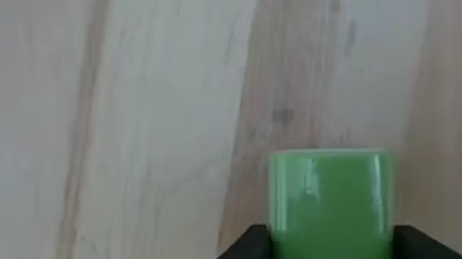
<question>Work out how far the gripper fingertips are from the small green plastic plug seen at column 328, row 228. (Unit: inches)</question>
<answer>0.6 inches</answer>
